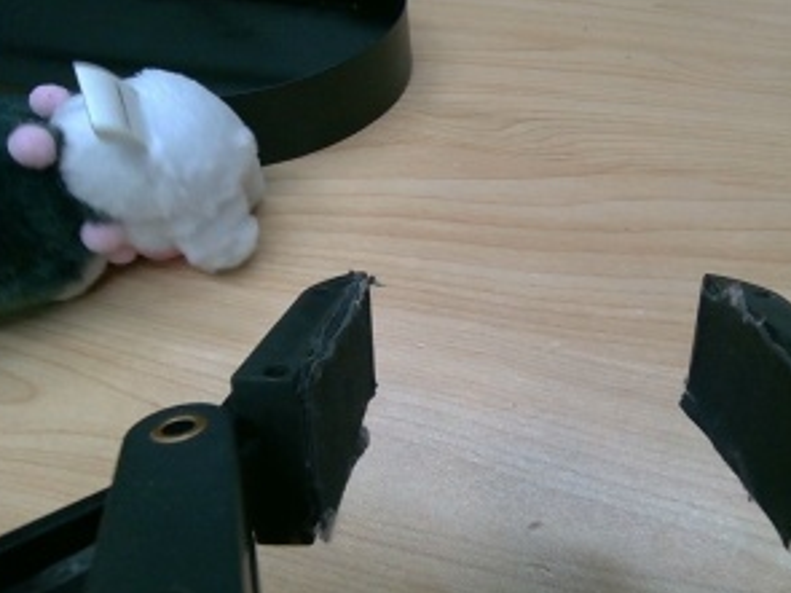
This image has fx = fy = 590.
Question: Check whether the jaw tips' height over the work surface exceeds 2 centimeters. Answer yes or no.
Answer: yes

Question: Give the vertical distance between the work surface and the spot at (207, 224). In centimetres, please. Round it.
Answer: Its height is 2 centimeters.

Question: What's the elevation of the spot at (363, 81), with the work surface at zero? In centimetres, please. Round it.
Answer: It's 2 centimeters up.

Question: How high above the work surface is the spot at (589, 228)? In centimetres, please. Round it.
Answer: It's 0 centimeters up.

